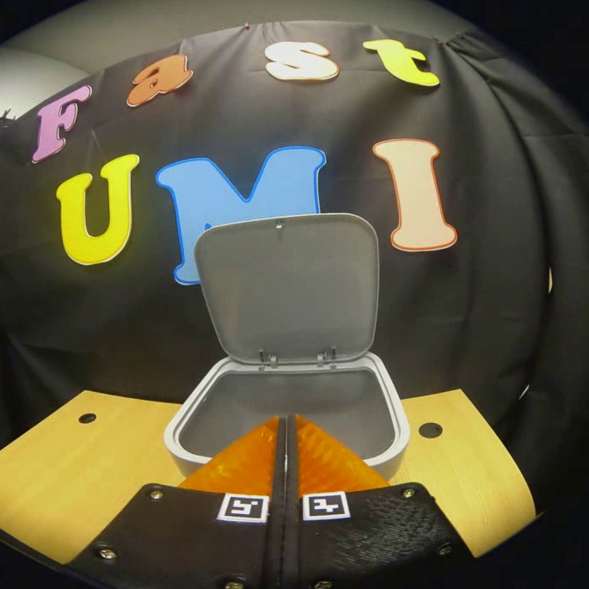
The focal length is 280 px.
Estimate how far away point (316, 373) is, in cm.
32.5
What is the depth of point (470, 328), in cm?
56.9
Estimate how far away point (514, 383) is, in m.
0.58
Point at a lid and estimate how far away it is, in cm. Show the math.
Position in the image: (287, 267)
Edges: (204, 296), (377, 283)
Size in the image = √((377 - 204)² + (296 - 283)²) = 173 px
Actual size ≈ 20.1 cm
Distance from the camera = focal length · actual size / size in the image = 280 · 20.1 / 173 = 32.5 cm
